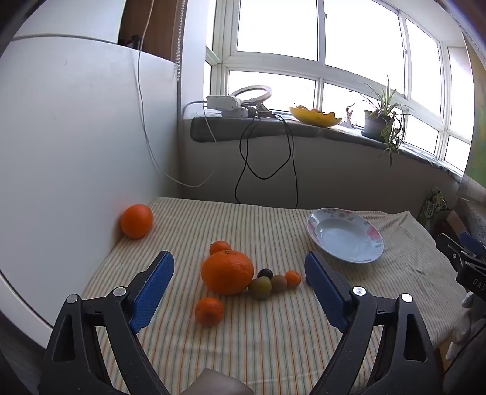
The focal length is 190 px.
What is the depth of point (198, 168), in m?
0.635
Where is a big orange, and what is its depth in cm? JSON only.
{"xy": [227, 272], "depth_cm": 22.8}
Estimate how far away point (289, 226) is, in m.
0.397
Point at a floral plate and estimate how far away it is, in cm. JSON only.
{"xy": [343, 233], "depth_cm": 36.6}
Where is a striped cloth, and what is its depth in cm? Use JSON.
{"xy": [277, 345], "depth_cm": 17.7}
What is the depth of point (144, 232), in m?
0.337
